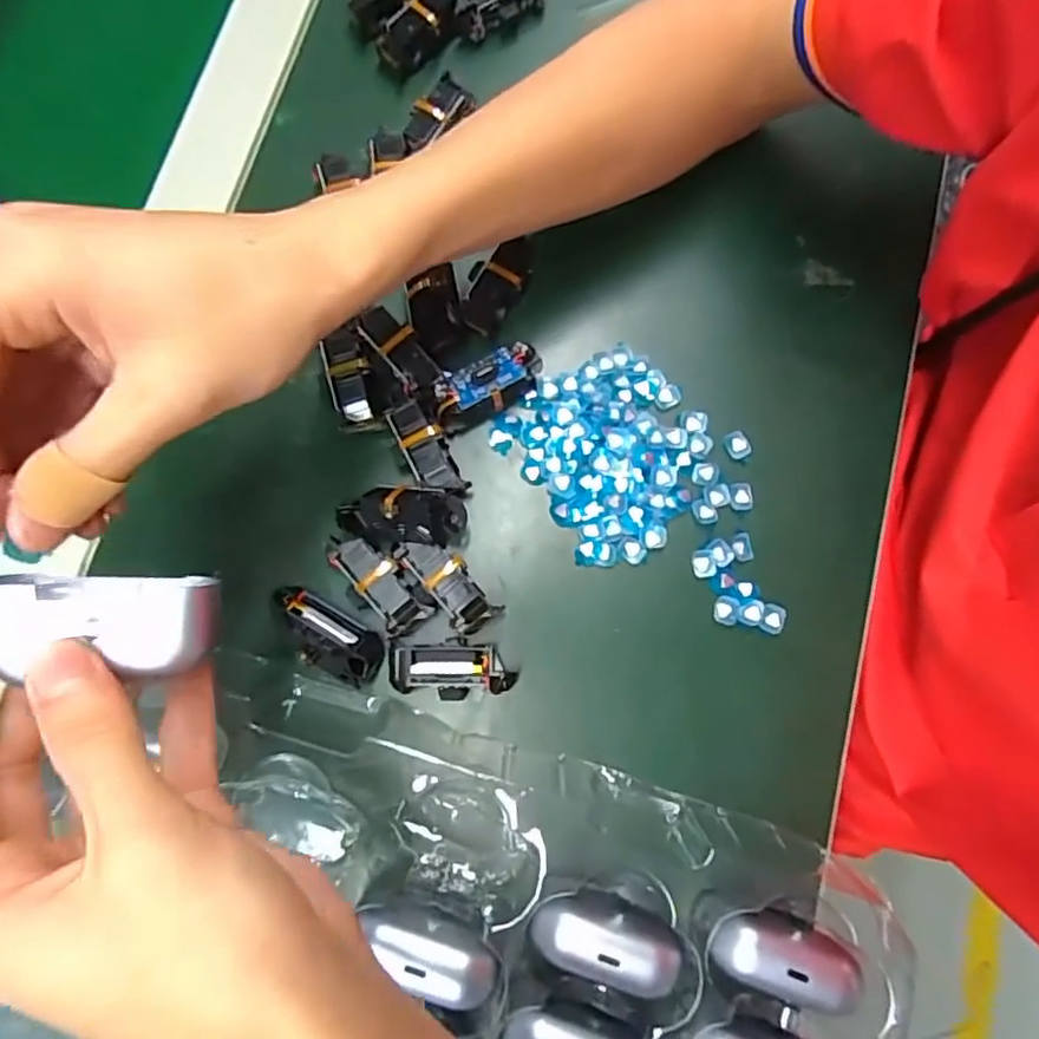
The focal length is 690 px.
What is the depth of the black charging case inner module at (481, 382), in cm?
32.1
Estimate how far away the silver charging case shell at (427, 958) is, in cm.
26.3
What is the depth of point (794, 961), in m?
0.255
